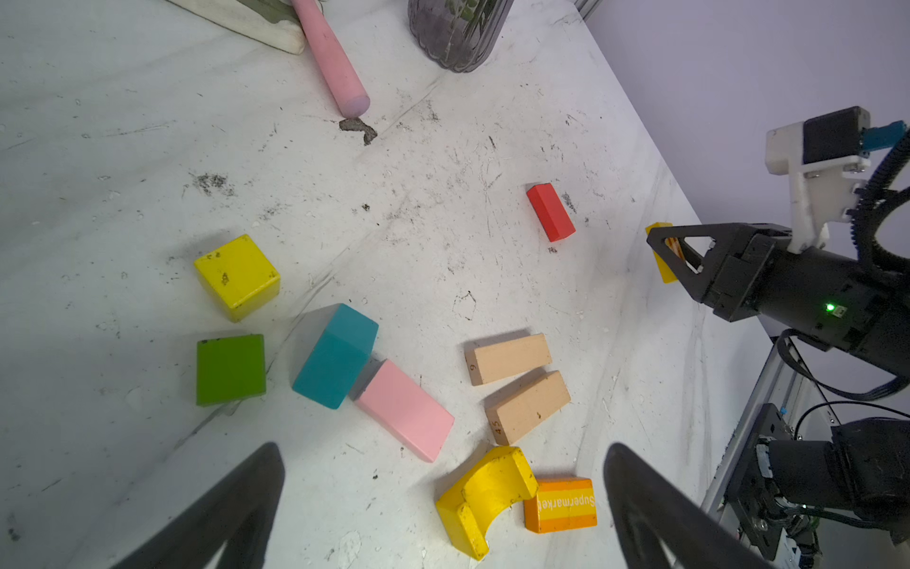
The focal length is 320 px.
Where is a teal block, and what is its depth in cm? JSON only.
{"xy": [342, 350], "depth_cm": 18.5}
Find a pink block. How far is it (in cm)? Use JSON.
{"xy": [393, 399], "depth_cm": 19.9}
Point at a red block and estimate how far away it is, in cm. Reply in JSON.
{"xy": [541, 194], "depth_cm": 34.7}
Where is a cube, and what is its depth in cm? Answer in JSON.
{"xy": [238, 275], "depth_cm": 16.9}
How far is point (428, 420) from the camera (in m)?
0.205
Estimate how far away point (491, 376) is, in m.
0.241
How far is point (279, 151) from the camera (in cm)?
23.5
